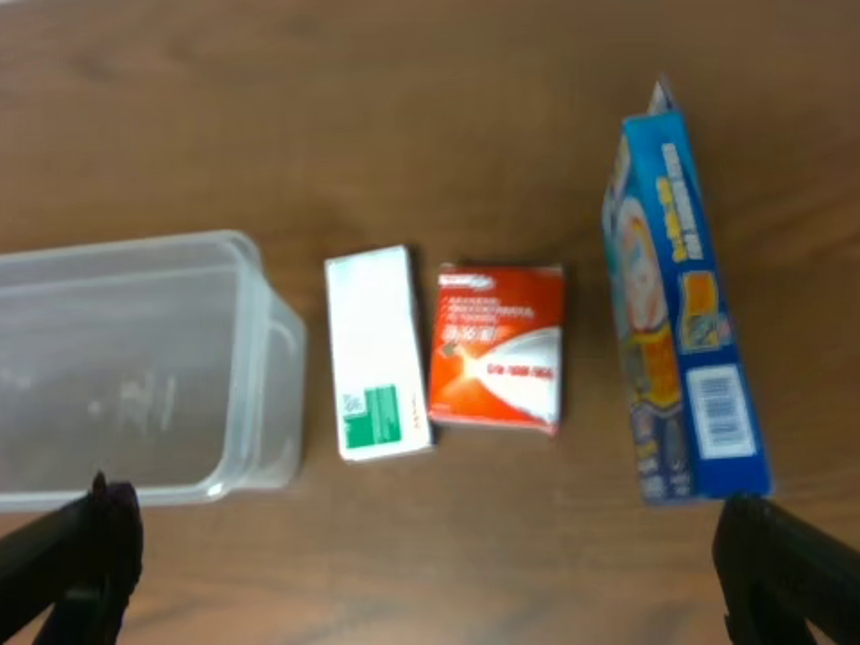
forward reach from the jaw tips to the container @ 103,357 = 11.0 inches
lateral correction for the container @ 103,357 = Left
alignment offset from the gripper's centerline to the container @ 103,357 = 8.9 inches to the left / 4.6 inches down
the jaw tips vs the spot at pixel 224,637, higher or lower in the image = Higher
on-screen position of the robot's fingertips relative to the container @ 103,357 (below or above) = Below
